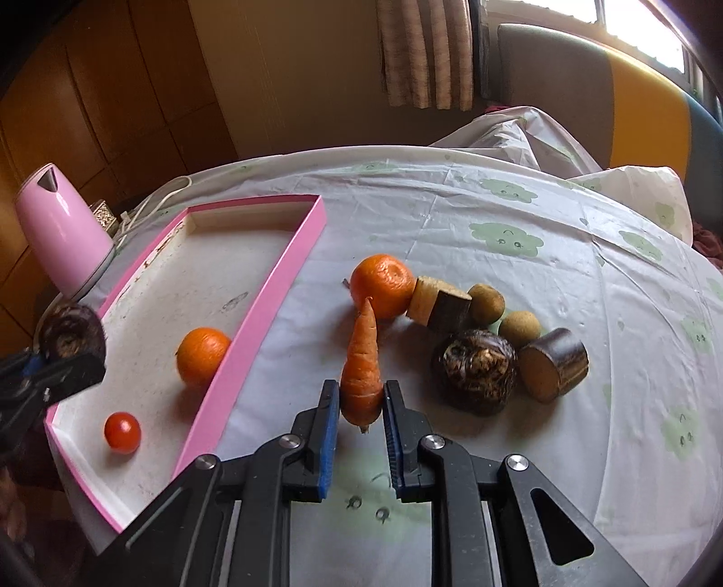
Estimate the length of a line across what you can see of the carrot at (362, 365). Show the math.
Actual size ~ 1.5 cm
Endpoints: (344, 365), (379, 365)
Size in pixels = 379 - 344 = 35 px
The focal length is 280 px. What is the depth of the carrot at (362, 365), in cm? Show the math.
Distance = focal length * actual size / size in pixels = 280 * 1.5 / 35 = 12.0 cm
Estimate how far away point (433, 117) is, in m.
0.846
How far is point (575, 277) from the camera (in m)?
0.172
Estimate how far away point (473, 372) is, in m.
0.122
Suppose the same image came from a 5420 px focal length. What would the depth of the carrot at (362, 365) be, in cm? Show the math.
Distance = focal length * actual size / size in pixels = 5420 * 1.5 / 35 = 232.3 cm
